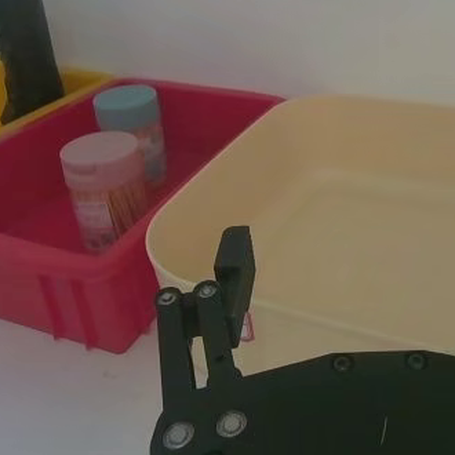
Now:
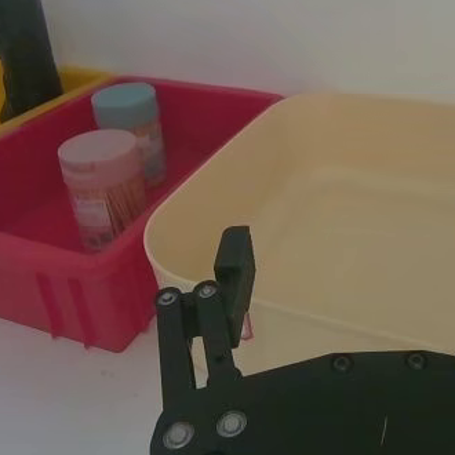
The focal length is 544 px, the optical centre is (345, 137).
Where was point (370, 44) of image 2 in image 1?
[370, 47]
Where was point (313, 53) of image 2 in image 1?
[314, 55]
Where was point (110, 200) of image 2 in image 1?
[112, 202]
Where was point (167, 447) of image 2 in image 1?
on the gripper
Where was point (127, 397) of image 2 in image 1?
[128, 399]
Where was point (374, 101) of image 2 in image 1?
[374, 103]
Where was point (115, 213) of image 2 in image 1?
[116, 214]
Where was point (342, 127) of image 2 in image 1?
[343, 129]
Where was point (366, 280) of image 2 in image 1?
[366, 282]
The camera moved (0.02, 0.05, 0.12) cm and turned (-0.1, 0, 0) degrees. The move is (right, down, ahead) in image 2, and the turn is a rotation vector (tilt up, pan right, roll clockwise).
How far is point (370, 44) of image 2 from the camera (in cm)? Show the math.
Same point in image 1: (370, 47)
Lens distortion: small
With the camera's turn undone = (370, 47) rotated by (0.1, 0, 0) degrees = (370, 46)
Parallax in y = 46 - 44 = 2 px, too small to triangulate
Estimated depth ≈ 43.5 cm
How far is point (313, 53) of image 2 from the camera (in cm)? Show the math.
Same point in image 1: (314, 55)
Lens distortion: small
With the camera's turn undone = (314, 55) rotated by (0.1, 0, 0) degrees = (314, 54)
Parallax in x = 314 - 313 = 1 px, too small to triangulate
Estimated depth ≈ 45.6 cm
